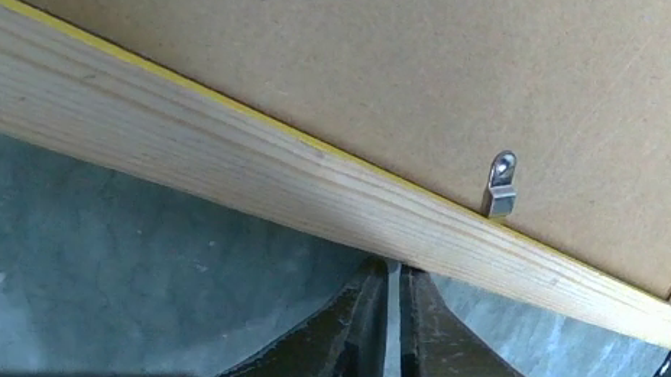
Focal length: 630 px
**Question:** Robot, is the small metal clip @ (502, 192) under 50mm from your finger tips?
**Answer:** Yes.

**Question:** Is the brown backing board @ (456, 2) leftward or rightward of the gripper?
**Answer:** Confirmed: right.

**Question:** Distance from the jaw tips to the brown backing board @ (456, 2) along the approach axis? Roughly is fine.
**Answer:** That'd be 0.03m.

